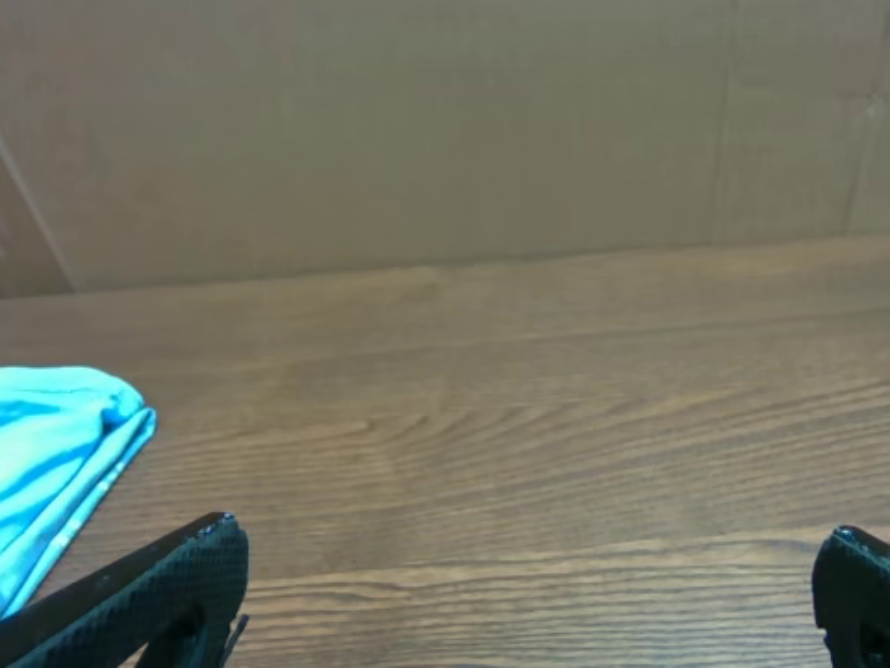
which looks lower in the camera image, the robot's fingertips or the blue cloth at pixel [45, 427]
The robot's fingertips

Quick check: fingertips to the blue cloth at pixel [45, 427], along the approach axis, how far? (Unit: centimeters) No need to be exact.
Roughly 22 cm

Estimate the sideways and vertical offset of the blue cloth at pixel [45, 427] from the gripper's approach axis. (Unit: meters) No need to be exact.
0.29 m left, then 0.13 m down

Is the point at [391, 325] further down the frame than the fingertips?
No

